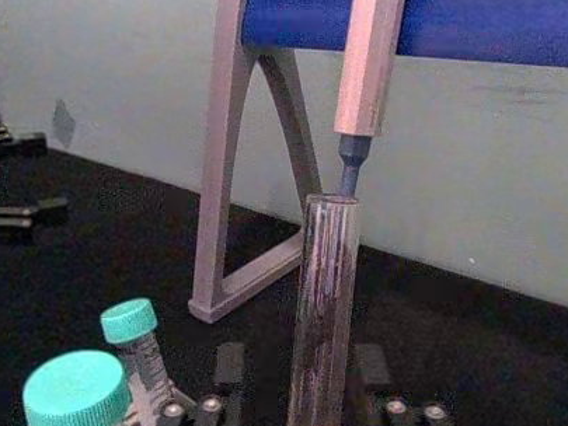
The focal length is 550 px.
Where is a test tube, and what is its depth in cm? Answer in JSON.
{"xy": [331, 216], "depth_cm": 17.3}
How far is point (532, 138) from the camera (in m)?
0.397
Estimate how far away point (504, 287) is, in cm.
44.3
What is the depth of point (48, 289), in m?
0.474
